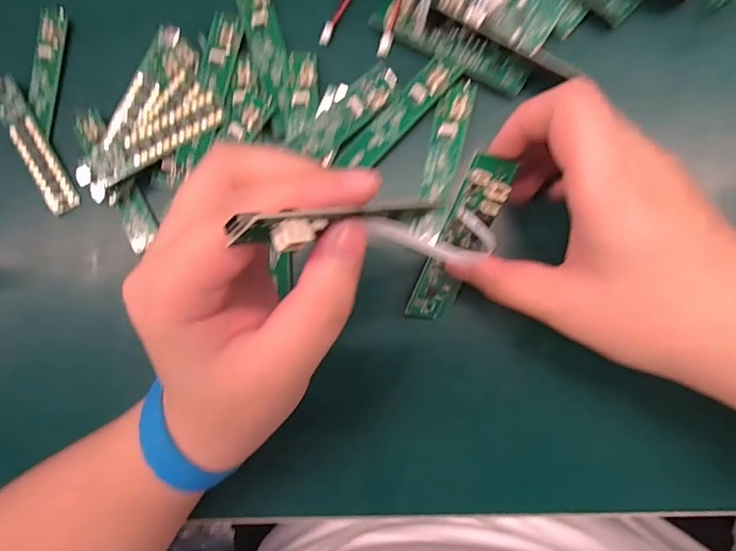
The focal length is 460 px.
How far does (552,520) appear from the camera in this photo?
0.966 feet

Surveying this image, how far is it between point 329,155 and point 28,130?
0.578ft

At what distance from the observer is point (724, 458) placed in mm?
223

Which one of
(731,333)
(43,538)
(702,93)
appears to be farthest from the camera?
(702,93)

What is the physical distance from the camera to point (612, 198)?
0.16m

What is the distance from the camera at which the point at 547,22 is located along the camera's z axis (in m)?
0.23

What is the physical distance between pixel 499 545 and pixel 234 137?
0.27 meters

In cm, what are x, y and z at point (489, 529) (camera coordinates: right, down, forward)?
(7.4, 15.6, 28.0)

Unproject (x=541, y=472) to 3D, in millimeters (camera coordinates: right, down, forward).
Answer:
(92, 106, 247)

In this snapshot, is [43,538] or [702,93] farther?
[702,93]

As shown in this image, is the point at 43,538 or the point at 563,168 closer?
the point at 563,168

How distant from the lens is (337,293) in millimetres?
136

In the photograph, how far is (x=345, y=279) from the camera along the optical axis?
138mm

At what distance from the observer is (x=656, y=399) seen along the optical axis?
0.780 feet

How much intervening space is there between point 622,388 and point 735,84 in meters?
0.15

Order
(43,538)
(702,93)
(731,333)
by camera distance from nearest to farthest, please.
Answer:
(731,333) < (43,538) < (702,93)

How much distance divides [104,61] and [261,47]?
9.9 centimetres

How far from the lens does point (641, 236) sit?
0.15 metres

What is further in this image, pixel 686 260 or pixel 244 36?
pixel 244 36

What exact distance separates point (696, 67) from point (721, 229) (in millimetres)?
114

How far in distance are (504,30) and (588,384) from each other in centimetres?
18.4

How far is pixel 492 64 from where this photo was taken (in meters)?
0.24

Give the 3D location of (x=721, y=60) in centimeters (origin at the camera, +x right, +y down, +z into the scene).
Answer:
(16.6, -10.1, 23.3)
